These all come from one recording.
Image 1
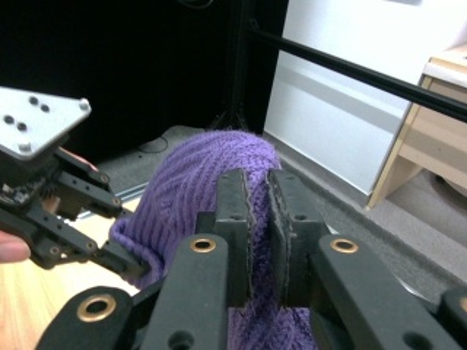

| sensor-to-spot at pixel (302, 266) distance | 3.1in |
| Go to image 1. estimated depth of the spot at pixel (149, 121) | 69.7in |
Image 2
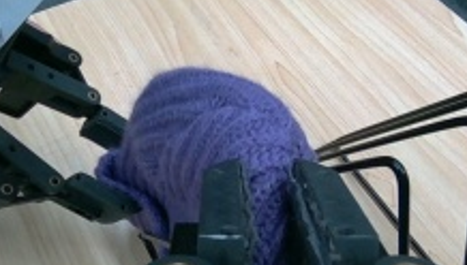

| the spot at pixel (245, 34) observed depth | 16.5in |
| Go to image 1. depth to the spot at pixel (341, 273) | 2.4in |
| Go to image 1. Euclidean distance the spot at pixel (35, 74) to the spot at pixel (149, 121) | 24.1in |
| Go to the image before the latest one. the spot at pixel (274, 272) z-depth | 3.5in |
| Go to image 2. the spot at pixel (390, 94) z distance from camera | 15.2in |
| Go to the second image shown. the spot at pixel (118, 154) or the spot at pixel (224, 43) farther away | The spot at pixel (224, 43) |
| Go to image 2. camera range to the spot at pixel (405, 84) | 15.4in |
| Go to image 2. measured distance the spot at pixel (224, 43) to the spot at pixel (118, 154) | 8.2in |
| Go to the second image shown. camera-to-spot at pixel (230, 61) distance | 15.8in |
